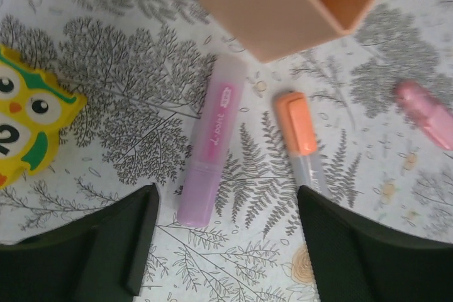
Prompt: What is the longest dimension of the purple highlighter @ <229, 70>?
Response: approximately 0.118 metres

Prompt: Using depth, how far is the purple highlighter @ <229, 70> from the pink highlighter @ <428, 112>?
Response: approximately 0.178 metres

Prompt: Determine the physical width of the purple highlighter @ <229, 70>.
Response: approximately 0.023 metres

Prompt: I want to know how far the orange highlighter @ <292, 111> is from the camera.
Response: approximately 0.191 metres

